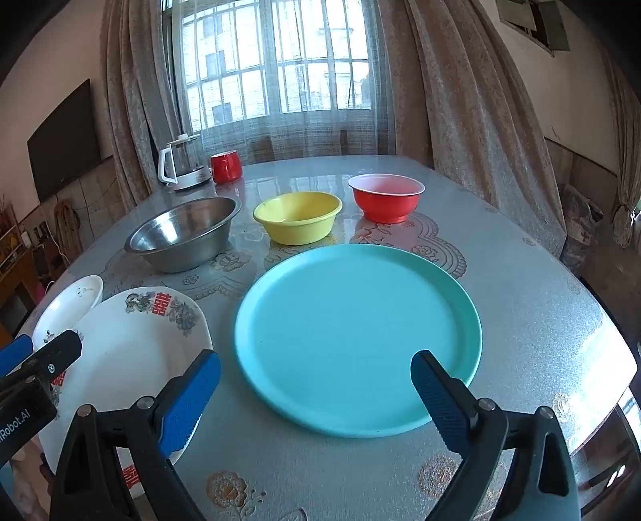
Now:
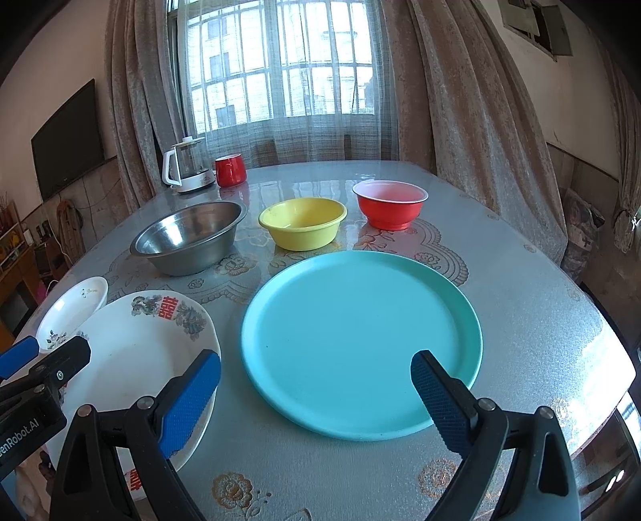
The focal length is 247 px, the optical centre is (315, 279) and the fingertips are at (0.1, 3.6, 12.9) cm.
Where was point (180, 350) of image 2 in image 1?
[174, 346]
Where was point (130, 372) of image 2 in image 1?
[125, 370]
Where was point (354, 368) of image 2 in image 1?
[350, 365]
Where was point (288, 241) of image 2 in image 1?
[283, 235]
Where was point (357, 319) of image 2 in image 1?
[353, 314]
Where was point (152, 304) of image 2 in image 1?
[146, 301]
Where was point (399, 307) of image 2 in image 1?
[396, 302]
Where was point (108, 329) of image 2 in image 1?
[103, 326]
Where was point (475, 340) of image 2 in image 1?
[475, 335]
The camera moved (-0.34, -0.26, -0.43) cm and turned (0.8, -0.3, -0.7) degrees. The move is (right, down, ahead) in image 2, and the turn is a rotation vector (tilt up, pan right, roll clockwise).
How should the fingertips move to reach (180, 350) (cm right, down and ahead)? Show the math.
In image 1: (174, 346)
Lens distortion: too large to triangulate
Depth by eye ~ 17.0 cm
Right of the camera ~ -10.8 cm
Down from the camera ~ 5.6 cm
From the fingertips = (right, down, depth) - fingertips = (-10.8, 5.6, 17.0) - (0.1, 3.6, 12.9) = (-10.9, 2.0, 4.1) cm
Would closing now pinch that exact spot? no
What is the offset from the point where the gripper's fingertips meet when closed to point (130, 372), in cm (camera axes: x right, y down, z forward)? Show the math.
In image 1: (125, 370)
Lens distortion: too large to triangulate
Depth by eye ~ 15.9 cm
Right of the camera ~ -16.3 cm
Down from the camera ~ 8.2 cm
From the fingertips = (right, down, depth) - fingertips = (-16.3, 8.2, 15.9) - (0.1, 3.6, 12.9) = (-16.4, 4.6, 3.0) cm
Would closing now pinch that exact spot? no
